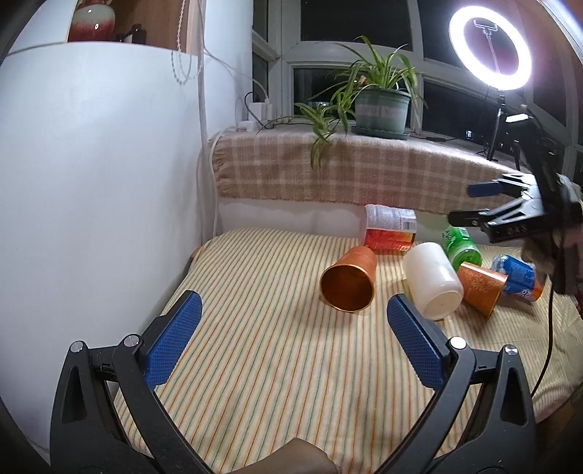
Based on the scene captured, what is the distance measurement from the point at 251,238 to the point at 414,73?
0.423m

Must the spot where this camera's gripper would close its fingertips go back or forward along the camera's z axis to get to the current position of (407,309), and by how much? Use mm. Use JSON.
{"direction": "back", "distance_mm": 43}

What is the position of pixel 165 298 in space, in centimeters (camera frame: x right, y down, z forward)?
(-22.8, 12.1, 34.3)

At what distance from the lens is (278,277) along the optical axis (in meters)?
0.340

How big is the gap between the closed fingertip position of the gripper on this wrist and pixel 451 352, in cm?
9.4

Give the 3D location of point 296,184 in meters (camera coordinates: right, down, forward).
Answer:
(0.008, -0.090, 0.430)

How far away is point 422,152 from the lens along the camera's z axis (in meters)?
0.353

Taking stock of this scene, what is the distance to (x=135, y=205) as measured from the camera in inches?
10.56

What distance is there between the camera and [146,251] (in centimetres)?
29.9

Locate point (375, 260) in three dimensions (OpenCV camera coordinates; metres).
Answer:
(0.120, 0.042, 0.308)

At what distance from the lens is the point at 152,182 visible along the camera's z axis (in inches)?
11.74

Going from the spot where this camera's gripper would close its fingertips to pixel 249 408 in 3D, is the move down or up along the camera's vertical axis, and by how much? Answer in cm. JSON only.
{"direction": "down", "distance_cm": 13.5}

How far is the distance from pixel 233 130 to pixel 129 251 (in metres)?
0.353

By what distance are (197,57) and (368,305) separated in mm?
530

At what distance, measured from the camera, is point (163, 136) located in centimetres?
30.1

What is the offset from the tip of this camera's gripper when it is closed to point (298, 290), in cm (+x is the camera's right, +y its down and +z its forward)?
(0.9, 4.9, 18.3)

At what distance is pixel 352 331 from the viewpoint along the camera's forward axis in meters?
0.246

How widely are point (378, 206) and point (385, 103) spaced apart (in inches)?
9.48

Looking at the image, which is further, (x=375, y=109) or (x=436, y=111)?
(x=436, y=111)

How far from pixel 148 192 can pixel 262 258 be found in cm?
22.2

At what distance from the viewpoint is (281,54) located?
0.845 meters

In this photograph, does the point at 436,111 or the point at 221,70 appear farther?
the point at 436,111

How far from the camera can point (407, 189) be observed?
392 mm

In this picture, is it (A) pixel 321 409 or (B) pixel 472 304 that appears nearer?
(A) pixel 321 409

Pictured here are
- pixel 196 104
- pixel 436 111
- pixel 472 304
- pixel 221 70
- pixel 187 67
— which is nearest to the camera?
pixel 472 304

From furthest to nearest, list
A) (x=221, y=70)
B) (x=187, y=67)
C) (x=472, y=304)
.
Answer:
(x=221, y=70) → (x=187, y=67) → (x=472, y=304)

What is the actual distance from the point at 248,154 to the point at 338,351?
0.370 m
